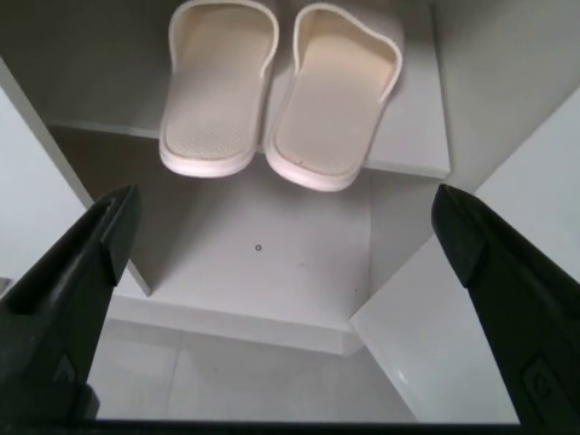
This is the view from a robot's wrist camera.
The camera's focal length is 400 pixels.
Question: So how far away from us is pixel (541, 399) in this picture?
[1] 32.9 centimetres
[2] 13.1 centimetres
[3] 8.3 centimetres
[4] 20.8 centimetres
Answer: 3

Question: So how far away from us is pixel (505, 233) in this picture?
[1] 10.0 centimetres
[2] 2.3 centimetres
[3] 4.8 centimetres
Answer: 1

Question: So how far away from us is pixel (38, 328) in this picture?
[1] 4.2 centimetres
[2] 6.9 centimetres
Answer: 2

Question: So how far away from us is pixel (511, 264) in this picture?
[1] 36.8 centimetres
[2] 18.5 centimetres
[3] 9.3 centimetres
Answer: 3

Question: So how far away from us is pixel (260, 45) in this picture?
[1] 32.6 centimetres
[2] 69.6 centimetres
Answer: 1

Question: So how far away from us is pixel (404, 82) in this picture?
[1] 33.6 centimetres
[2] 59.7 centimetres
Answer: 1

